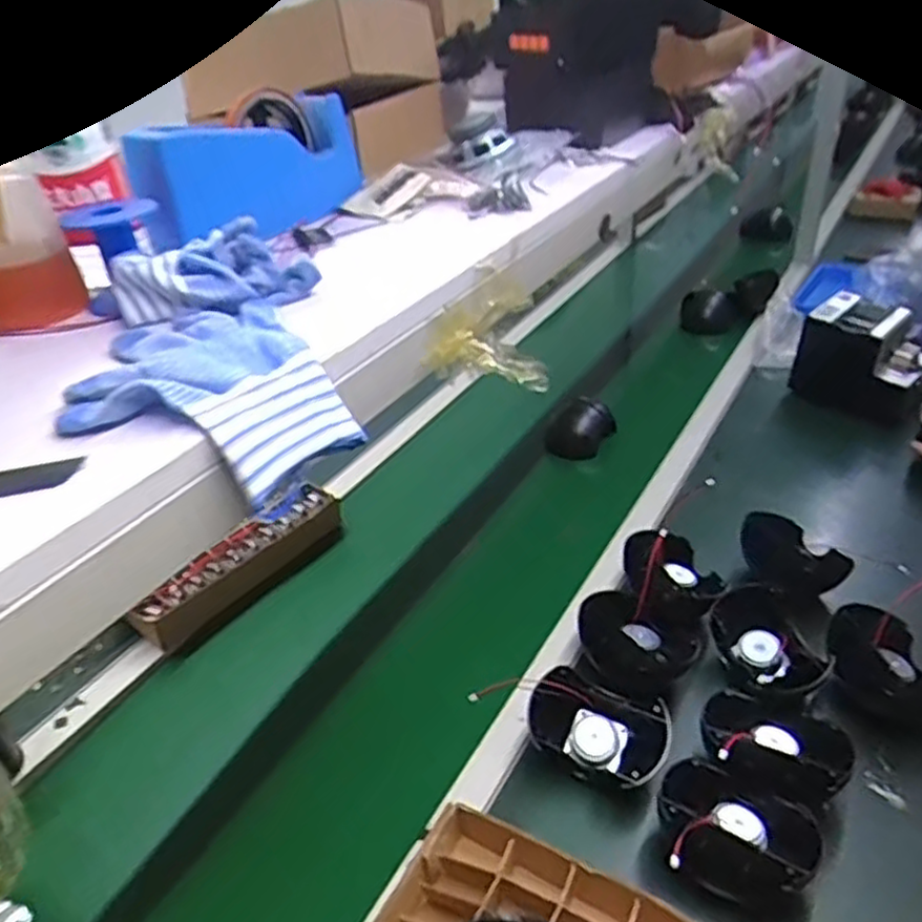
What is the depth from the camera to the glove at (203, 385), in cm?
41.5
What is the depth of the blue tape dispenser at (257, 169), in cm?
62.8
